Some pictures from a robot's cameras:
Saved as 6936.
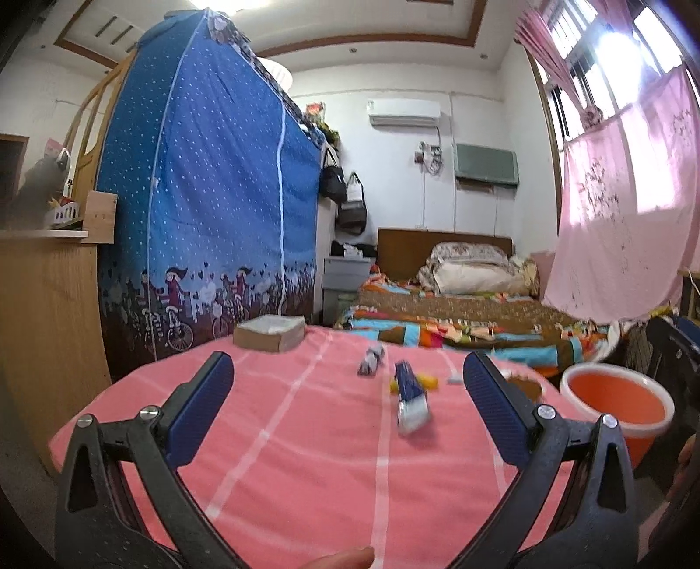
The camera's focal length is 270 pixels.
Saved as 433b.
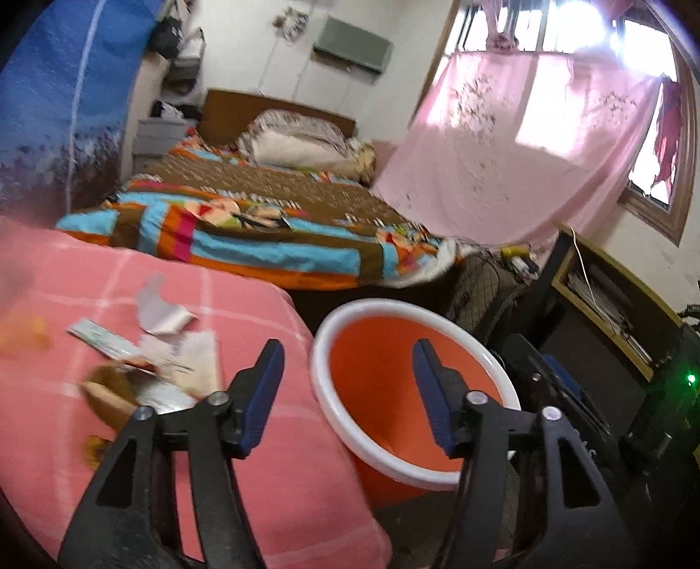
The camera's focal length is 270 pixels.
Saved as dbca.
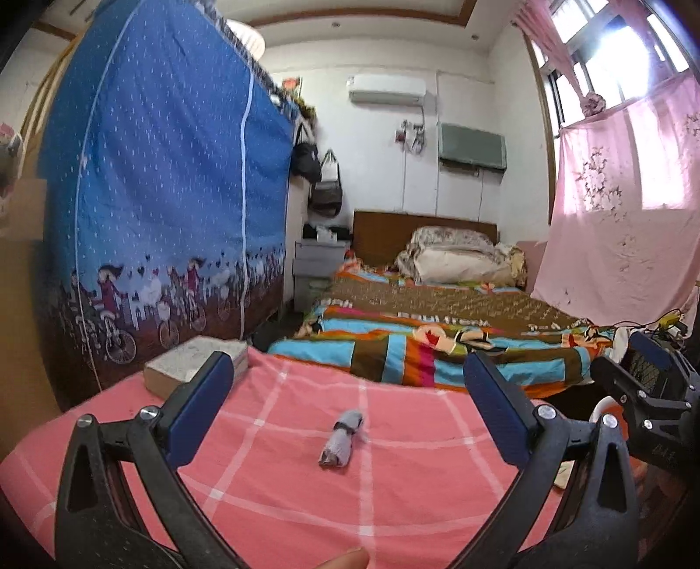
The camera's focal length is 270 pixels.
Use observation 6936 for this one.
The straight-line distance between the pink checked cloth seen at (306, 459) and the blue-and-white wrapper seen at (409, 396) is 115 millimetres.
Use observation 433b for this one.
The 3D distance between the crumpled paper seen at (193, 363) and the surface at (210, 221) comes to 457 millimetres.
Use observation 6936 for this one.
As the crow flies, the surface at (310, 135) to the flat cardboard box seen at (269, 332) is 1727 millimetres.
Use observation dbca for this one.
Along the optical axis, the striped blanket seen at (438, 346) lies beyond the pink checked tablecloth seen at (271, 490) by 472 millimetres.
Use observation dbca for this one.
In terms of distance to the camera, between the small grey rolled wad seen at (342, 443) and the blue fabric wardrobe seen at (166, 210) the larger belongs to the blue fabric wardrobe.
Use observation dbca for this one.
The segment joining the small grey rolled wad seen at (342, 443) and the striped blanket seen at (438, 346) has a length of 487 millimetres.
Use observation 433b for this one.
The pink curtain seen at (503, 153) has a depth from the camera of 988 millimetres.
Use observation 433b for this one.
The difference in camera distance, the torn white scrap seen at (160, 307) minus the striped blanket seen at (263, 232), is -380 millimetres.
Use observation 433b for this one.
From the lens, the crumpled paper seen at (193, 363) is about 161 millimetres away.
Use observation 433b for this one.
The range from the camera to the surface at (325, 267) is 618 millimetres.
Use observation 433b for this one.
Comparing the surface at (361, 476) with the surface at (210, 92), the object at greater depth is the surface at (210, 92).
